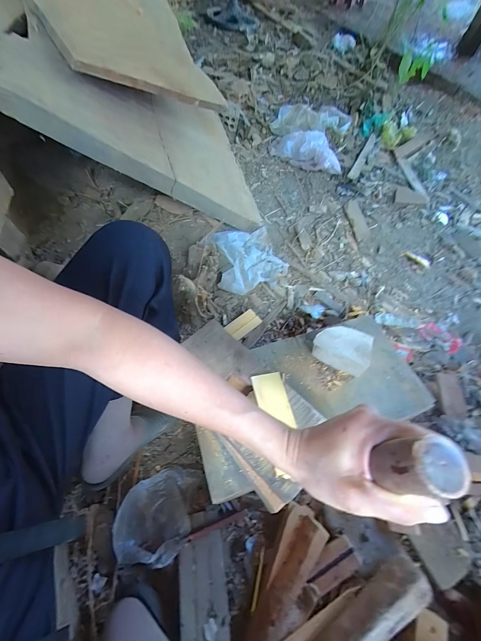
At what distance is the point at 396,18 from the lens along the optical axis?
1293 mm

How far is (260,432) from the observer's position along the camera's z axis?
240 mm

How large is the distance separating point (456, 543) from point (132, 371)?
66.3cm

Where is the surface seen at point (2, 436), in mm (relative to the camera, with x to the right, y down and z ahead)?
(-272, 133, 309)

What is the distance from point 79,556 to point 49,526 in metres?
0.263

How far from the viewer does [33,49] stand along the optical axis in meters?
0.568

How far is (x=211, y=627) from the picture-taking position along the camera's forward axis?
1.367 ft

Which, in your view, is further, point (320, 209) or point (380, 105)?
point (380, 105)

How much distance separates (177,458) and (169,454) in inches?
0.78

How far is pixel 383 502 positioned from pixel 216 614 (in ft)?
1.454

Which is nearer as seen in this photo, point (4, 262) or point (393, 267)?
point (4, 262)

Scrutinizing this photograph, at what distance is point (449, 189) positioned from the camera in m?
1.138

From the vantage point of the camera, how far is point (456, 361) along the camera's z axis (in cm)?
71.4

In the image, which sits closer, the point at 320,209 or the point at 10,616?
the point at 10,616

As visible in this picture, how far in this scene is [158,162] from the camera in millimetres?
672

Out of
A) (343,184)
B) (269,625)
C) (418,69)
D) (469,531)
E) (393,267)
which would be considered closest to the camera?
(269,625)

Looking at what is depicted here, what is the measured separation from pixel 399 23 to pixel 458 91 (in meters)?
0.440

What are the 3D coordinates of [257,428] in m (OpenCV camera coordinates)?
(0.015, 0.097, 0.241)

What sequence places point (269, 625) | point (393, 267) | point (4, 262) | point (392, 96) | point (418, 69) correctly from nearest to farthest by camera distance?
point (4, 262), point (269, 625), point (393, 267), point (418, 69), point (392, 96)

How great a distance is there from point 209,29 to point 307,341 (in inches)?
81.23

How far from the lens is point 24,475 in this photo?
0.333 metres

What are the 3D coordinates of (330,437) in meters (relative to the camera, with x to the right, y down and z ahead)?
(0.072, 0.094, 0.217)

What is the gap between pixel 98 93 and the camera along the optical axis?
0.612 metres
